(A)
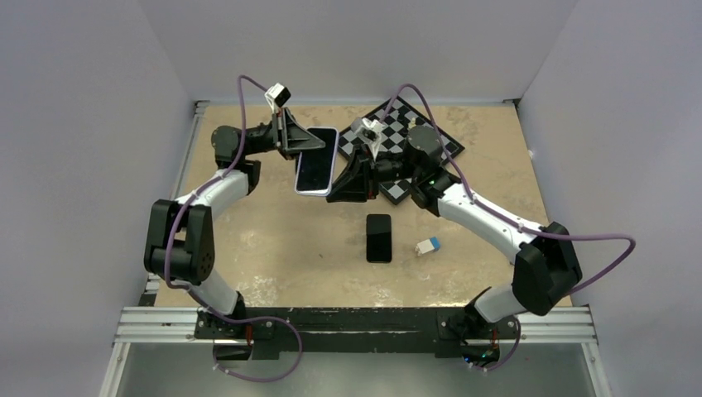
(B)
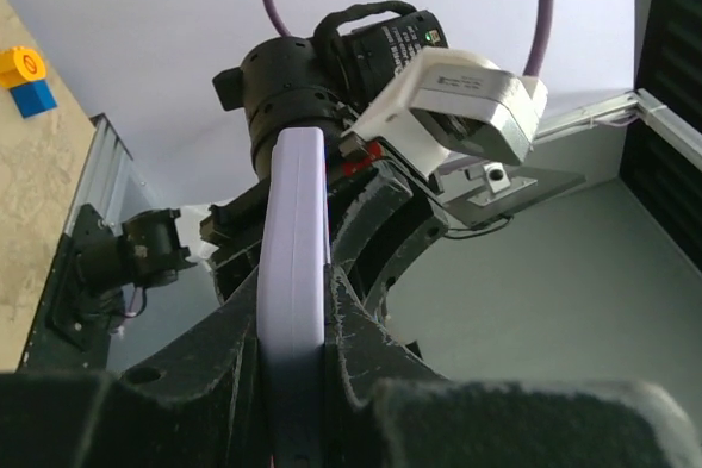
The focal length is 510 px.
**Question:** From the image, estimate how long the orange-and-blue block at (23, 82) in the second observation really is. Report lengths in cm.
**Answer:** 8.0 cm

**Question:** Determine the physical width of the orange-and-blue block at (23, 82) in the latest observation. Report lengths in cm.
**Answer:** 5.1 cm

